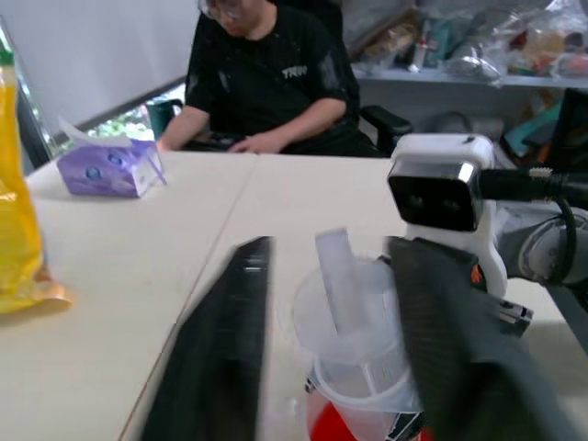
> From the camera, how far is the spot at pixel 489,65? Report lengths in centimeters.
about 127.6 cm
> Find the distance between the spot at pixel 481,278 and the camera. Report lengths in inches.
about 8.0 in
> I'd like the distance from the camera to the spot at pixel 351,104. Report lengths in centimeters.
about 116.7 cm
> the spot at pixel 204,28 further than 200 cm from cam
no
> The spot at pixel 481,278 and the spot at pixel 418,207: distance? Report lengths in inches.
about 2.2 in
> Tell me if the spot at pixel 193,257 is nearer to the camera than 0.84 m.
yes
